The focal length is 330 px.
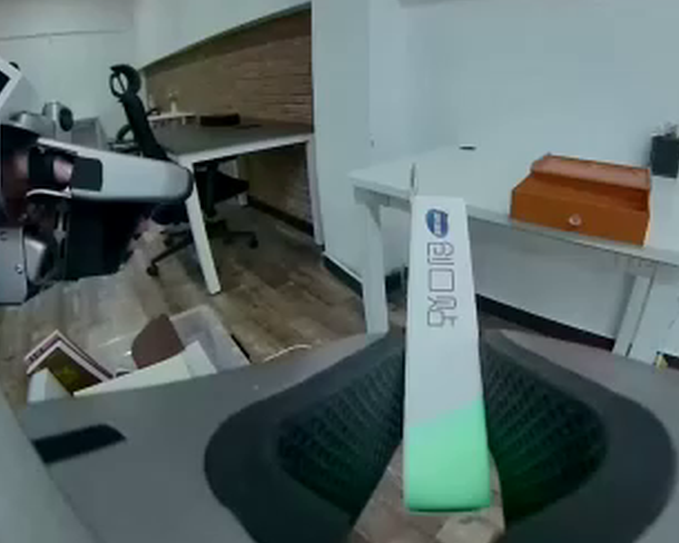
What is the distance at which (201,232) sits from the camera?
1.922 metres

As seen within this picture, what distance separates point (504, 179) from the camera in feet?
2.824

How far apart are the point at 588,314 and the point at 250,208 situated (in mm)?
2956

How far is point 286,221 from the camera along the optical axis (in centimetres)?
292.3

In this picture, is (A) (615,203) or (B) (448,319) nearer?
(B) (448,319)

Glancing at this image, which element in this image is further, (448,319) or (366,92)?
(366,92)

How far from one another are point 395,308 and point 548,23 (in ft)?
4.957

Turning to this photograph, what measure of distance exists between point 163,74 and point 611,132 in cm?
575.2

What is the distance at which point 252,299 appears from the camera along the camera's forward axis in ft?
6.723

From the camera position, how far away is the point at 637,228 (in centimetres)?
44.5

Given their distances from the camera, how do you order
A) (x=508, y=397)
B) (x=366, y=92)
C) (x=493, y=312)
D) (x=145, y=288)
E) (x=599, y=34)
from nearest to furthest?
(x=508, y=397) → (x=599, y=34) → (x=366, y=92) → (x=493, y=312) → (x=145, y=288)

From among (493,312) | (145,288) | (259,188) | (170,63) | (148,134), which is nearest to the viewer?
(493,312)

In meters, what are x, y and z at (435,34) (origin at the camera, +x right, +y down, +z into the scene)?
(0.380, -1.033, 1.191)

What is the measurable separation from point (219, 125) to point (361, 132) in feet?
4.720

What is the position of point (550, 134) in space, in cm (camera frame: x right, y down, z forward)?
(78.3, -48.3, 101.5)

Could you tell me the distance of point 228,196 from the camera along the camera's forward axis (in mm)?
2362

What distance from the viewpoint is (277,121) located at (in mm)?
2465

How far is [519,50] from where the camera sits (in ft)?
3.114

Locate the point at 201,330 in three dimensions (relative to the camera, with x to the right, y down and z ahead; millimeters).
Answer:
(-545, 245, 1412)

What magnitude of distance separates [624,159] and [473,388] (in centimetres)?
125.7

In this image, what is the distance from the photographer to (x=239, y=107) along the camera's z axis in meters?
2.912

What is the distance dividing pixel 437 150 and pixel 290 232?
1.736m

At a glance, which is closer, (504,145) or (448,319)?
(448,319)
